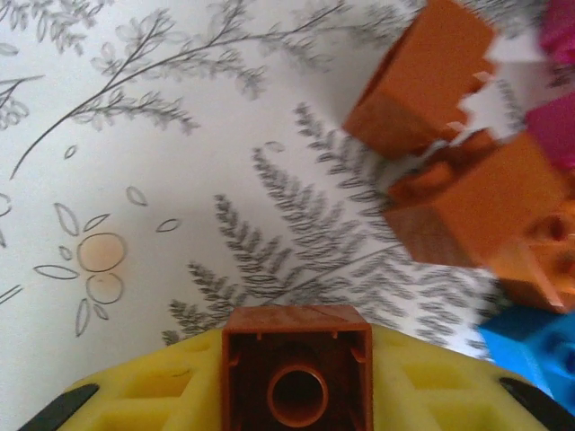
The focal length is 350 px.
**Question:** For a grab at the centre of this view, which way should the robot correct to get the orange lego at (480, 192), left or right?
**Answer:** Right

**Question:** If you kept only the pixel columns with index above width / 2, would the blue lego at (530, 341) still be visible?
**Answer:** Yes

